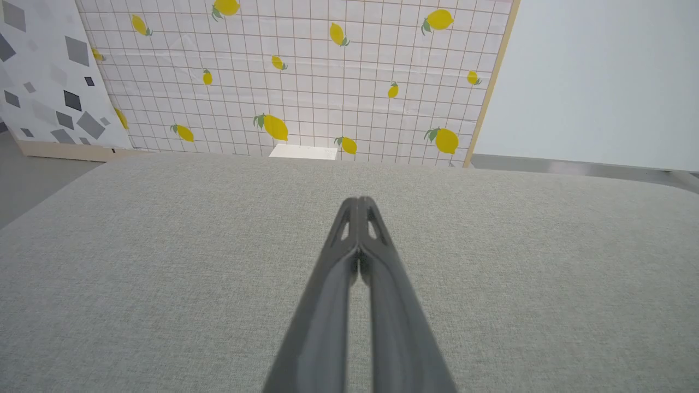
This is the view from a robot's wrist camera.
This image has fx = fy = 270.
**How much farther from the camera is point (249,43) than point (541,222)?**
Roughly 18.7 in farther from the camera.

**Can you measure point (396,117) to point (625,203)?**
approx 24.8 in

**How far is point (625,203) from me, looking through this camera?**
About 14.9 in.

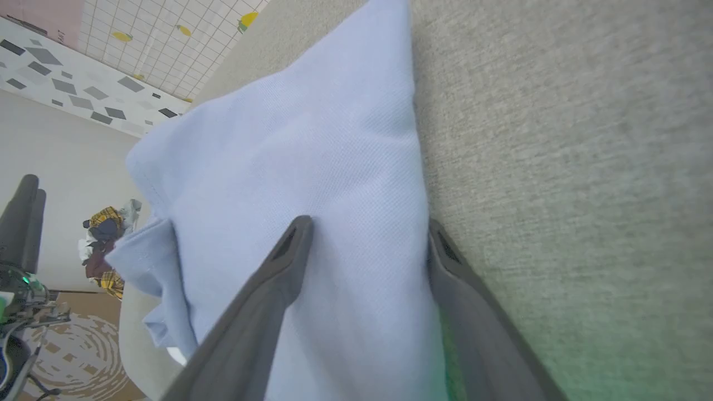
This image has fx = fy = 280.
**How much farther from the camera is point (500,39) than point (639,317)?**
Roughly 1.4 in farther from the camera.

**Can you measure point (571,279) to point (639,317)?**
approx 0.6 in

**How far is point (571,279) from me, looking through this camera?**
About 2.9 in.

